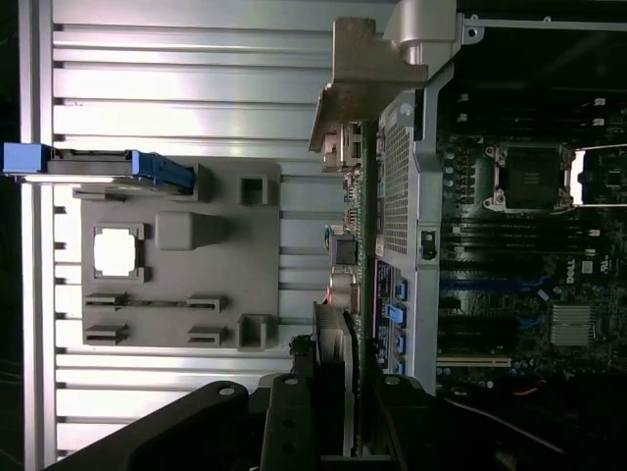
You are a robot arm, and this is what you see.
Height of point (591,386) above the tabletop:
3.1cm
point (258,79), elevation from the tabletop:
0.0cm
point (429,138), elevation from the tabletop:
15.0cm
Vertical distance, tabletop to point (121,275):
2.1cm
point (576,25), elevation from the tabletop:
16.1cm
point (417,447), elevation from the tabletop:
35.5cm
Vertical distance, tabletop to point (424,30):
16.5cm
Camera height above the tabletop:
43.0cm
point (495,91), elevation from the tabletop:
2.0cm
